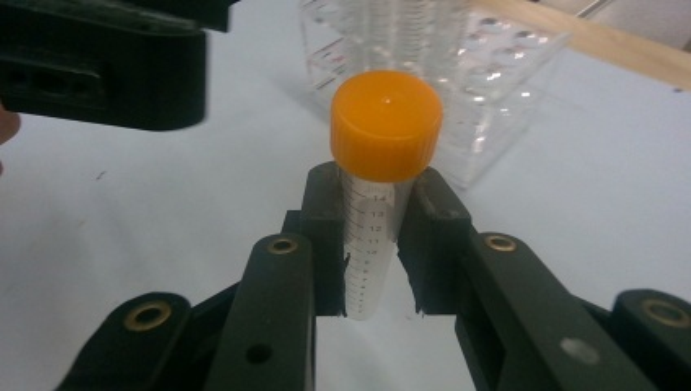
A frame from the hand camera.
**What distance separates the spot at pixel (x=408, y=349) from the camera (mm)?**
175mm

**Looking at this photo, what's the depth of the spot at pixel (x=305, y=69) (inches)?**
12.6in

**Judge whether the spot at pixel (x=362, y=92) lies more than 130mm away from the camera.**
No

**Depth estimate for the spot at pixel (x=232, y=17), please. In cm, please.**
38.3cm

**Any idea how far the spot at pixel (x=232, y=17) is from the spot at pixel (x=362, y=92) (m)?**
0.391m

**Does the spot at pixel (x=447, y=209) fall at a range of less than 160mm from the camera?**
Yes

